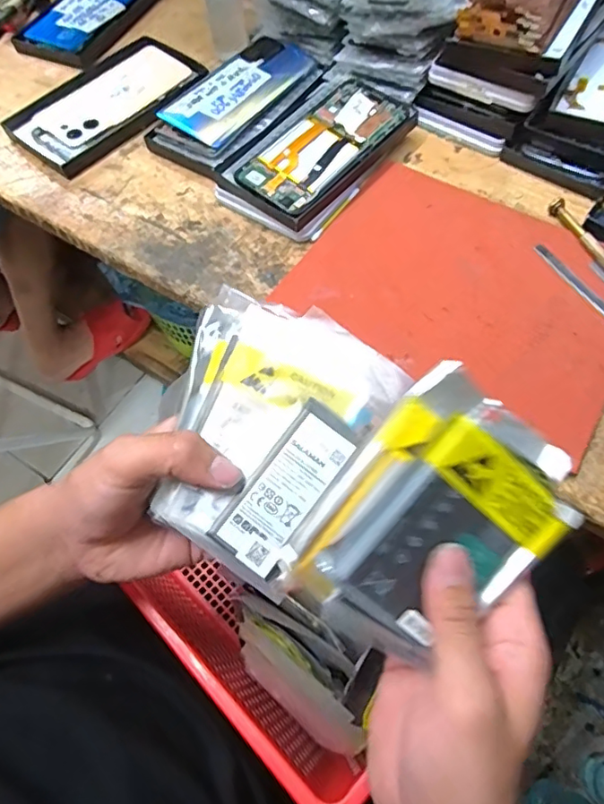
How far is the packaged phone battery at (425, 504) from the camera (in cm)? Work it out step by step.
Edges: (521, 421), (339, 632)
Real size across the line of sight: about 13.1 cm
Apparent size = sqrt((521 - 339)^2 + (632 - 421)^2) = 279 px
Focal length: about 540 px
Depth = focal length * real size / apparent size = 540 * 13.1 / 279 = 25.4 cm
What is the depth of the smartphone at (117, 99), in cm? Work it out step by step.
Edges: (33, 154), (188, 58)
Real size across the line of sight: about 18.7 cm
Apparent size = sqrt((188 - 33)^2 + (154 - 58)^2) = 182 px
Depth = focal length * real size / apparent size = 540 * 18.7 / 182 = 55.5 cm
